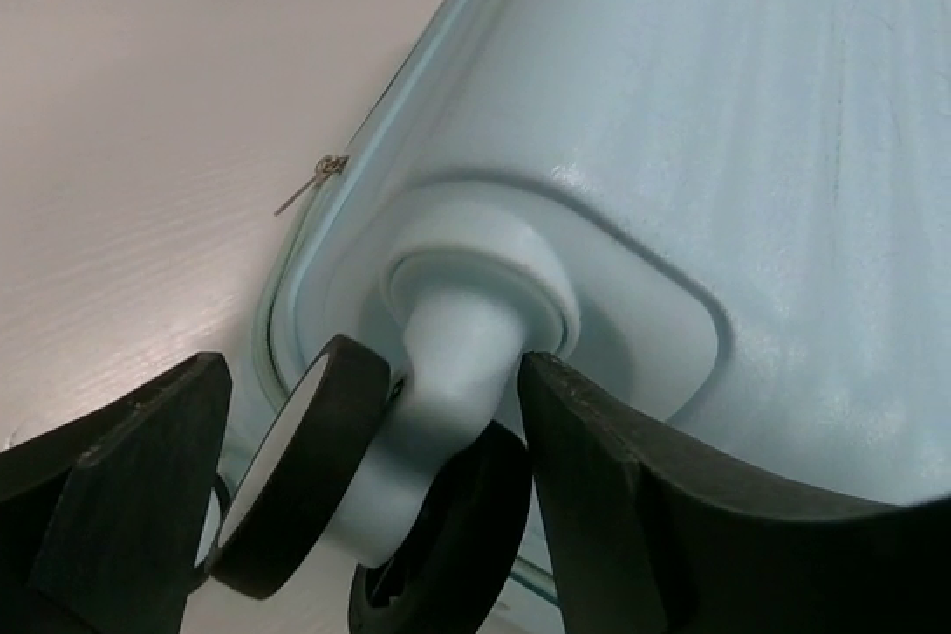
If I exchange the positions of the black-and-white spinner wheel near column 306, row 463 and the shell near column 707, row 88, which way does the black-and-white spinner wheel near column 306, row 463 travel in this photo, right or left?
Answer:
right
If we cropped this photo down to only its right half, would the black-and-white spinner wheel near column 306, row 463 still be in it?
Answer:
no
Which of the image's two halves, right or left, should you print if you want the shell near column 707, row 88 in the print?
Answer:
right
